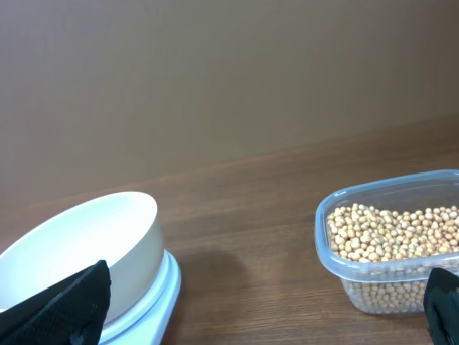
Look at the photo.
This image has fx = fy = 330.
Prompt: Please tell me the depth of the white scale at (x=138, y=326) as seen from the camera. No need to be exact. Answer in a sentence.
Response: Relative to the camera, the white scale sits at a depth of 0.30m.

Prompt: Give the lateral move that would center the gripper on the white scale. No need to be exact. Answer in a sentence.
Response: The left/right gap between the gripper fingers and the white scale measures 0.12m left.

Prompt: How far in front of the tool tip does the white bowl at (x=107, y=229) sit along the gripper's pointing direction, ignoring sideways offset? No need to be exact. Answer in a sentence.
Response: Depth-wise, along the approach, the white bowl lies in front of the fingers by 0.25m.

Prompt: Say whether the white bowl is left of the gripper. Return a boolean.
Response: true

Prompt: Where is the white scale vertically relative to where my hand is pointing, in the wrist camera image? No need to be exact. Answer in a sentence.
Response: In end-effector coordinates, the vertical delta from the gripper's pointing axis to the white scale is 0.19m down.

